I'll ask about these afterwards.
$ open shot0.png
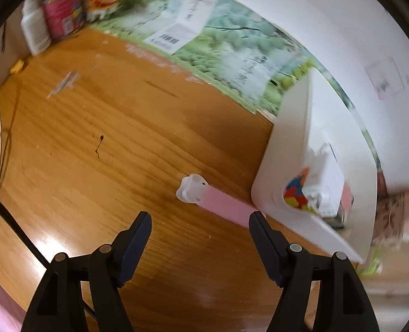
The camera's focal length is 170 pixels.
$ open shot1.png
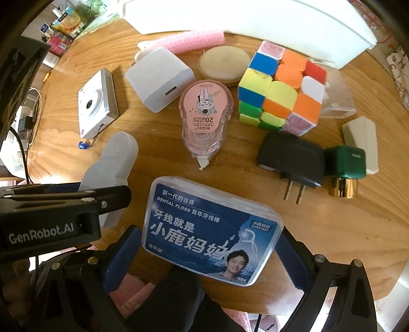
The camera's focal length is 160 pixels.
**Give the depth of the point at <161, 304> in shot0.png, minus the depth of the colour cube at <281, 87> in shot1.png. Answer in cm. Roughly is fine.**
6 cm

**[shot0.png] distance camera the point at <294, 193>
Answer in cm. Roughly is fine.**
approx. 18 cm

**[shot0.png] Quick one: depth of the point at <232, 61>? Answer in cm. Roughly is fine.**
approx. 25 cm

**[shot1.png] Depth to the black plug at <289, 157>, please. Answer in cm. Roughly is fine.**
approx. 11 cm

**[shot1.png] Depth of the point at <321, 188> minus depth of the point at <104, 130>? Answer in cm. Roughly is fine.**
approx. -3 cm

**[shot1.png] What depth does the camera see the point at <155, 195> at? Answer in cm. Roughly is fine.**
approx. 10 cm

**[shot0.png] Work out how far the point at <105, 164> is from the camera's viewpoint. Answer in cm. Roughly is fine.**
approx. 15 cm

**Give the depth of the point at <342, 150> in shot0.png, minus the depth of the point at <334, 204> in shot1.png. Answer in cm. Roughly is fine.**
18 cm

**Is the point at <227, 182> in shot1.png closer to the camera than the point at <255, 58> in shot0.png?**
yep

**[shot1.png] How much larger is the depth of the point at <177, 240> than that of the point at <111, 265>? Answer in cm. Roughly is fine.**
approx. 4 cm

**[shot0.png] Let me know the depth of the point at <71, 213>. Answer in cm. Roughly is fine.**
approx. 13 cm

